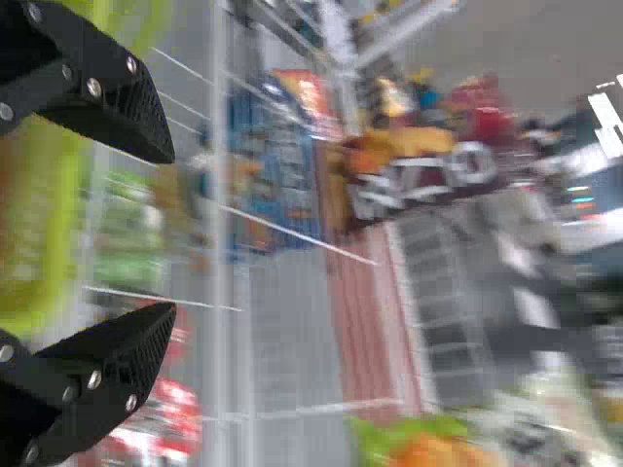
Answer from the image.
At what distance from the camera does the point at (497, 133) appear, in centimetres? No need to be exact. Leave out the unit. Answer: 41
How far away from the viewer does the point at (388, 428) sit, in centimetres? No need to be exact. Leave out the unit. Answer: 34
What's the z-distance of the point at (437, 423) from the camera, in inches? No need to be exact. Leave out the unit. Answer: 13
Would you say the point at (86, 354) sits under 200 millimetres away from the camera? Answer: yes
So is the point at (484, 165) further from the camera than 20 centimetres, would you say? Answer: yes
